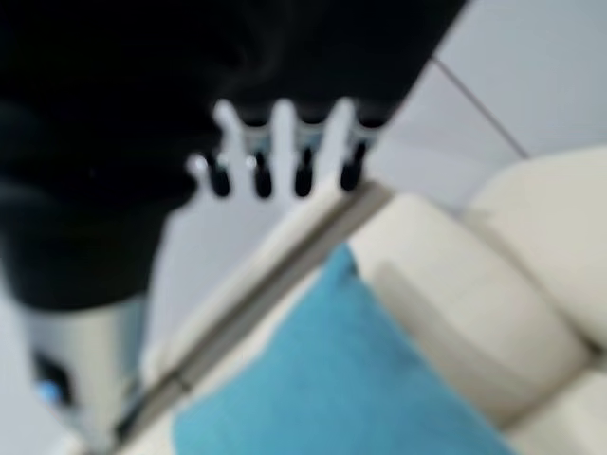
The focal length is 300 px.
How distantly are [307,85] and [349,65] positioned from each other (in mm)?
12

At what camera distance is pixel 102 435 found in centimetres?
17.5

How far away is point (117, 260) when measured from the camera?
87 mm

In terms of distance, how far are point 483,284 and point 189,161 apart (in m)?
0.445

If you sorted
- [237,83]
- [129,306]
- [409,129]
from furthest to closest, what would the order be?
[409,129] > [129,306] > [237,83]

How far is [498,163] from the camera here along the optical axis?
73.2 centimetres

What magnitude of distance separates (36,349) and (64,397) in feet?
0.149

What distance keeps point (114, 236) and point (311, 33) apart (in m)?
0.069

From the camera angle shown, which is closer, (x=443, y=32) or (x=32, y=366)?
(x=443, y=32)

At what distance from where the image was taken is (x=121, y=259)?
0.088 meters

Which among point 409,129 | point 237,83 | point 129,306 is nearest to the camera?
point 237,83

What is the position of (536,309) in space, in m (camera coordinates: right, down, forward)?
(0.317, 0.087, 0.385)

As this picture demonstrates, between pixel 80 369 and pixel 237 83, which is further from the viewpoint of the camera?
pixel 80 369

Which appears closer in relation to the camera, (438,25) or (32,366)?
(438,25)

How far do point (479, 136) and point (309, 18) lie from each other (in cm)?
84.9

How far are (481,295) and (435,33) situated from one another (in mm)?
414

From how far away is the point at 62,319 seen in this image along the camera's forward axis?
0.103m

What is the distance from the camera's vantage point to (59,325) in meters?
0.105

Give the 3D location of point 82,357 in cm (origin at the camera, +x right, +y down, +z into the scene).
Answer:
(-8.3, 4.7, 12.1)

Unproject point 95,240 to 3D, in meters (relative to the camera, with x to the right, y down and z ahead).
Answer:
(-0.050, 0.000, 0.078)

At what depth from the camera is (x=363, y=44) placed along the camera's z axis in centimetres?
7.0

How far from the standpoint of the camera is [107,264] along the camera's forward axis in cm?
8.7

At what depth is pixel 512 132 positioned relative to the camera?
0.729 metres
